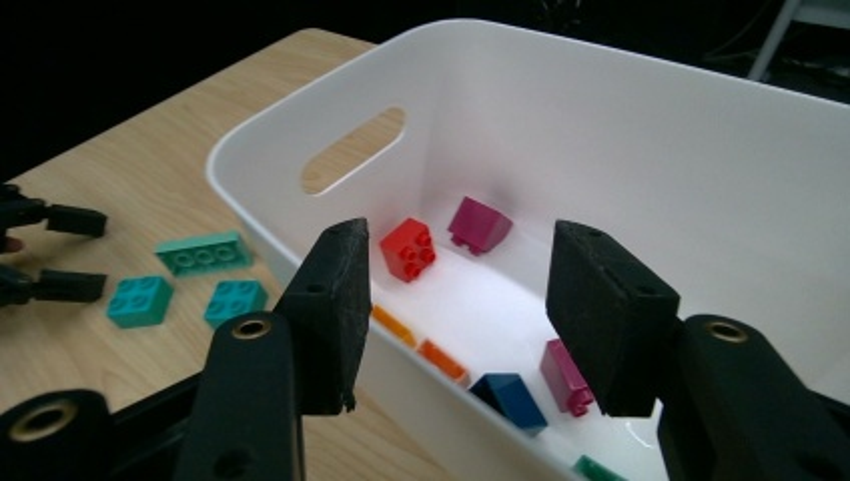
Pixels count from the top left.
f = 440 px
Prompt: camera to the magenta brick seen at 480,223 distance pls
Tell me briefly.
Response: Approximately 30.9 centimeters.

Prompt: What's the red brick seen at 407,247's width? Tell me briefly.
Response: Probably around 3.8 centimeters.

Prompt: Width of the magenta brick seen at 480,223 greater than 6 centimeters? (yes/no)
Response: no

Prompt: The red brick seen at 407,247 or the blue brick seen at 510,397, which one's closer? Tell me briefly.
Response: It looks like the blue brick is nearer.

